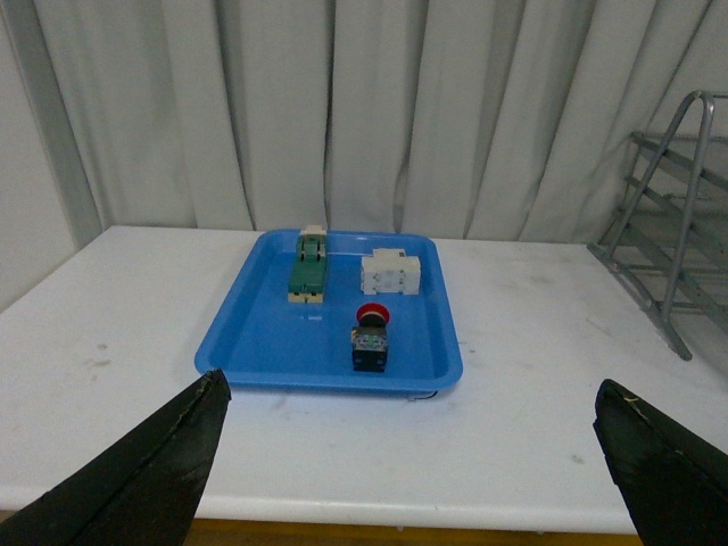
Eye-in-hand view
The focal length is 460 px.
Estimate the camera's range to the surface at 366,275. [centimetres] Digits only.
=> 58.6
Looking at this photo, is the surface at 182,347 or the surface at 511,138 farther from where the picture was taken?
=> surface at 511,138
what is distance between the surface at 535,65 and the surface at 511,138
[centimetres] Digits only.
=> 9.7
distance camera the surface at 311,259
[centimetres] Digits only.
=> 60.9
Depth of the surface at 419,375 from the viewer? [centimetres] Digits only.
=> 47.1
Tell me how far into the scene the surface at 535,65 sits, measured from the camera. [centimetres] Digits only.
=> 59.1
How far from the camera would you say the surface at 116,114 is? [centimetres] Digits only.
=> 64.1
